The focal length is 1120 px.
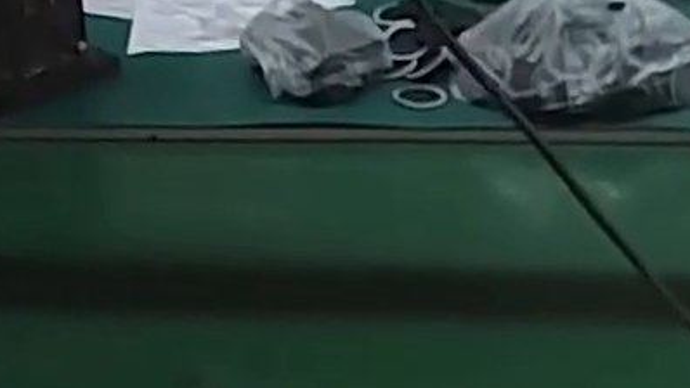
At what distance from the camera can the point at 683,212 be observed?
0.89 metres

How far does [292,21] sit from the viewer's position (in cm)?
91.0

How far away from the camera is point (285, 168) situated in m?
0.89

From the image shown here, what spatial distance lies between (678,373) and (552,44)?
305 mm

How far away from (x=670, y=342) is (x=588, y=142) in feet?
0.68

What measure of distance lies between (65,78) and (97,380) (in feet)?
0.86

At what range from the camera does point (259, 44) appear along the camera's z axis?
883 mm

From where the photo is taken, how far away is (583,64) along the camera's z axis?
33.17 inches

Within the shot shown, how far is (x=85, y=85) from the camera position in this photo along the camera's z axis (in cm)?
90.2

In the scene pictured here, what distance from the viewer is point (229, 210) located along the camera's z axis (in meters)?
0.89

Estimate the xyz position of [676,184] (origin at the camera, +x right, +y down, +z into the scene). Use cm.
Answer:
(24.7, -0.6, 88.1)

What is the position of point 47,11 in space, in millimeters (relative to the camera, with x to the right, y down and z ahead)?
(-237, -146, 885)

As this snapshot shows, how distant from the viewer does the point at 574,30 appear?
84.3cm

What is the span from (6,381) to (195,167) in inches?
8.94

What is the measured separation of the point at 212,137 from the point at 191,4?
22.7 cm

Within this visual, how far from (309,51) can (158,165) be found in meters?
0.14

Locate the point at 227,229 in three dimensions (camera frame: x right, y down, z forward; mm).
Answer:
(-94, 28, 896)

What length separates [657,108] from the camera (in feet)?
2.83
